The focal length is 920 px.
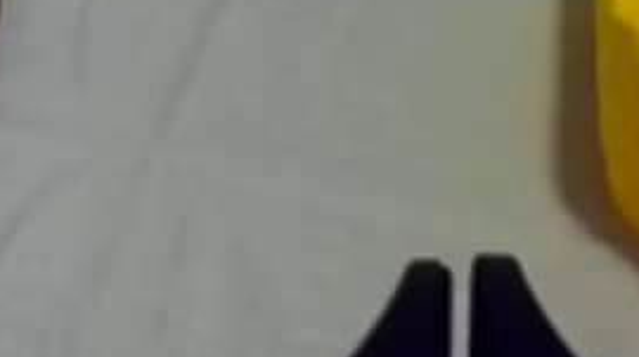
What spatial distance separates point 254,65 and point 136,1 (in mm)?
63

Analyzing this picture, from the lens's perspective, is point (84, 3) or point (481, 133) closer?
point (481, 133)

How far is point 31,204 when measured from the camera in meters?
0.313

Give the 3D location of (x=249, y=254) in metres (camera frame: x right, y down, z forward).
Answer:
(-0.023, 0.025, 0.306)

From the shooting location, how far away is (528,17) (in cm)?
38.2

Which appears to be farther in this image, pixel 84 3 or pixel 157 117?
pixel 84 3

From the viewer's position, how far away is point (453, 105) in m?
0.349

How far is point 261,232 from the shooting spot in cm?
31.1

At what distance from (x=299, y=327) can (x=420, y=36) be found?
14.2 cm

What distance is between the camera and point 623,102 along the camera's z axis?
10.50 inches

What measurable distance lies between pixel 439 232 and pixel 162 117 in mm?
111

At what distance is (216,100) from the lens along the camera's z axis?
1.133 feet

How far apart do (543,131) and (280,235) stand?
110mm

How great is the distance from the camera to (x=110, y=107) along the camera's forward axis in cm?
34.1

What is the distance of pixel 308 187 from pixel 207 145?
4.1cm

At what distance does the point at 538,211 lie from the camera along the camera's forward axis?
320 millimetres

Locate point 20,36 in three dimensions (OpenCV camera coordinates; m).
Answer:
(-0.125, -0.055, 0.363)

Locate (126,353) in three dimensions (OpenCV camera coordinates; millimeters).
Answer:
(-61, 55, 281)

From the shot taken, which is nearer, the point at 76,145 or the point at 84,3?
the point at 76,145

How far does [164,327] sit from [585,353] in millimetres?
134

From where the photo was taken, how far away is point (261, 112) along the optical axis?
343 millimetres
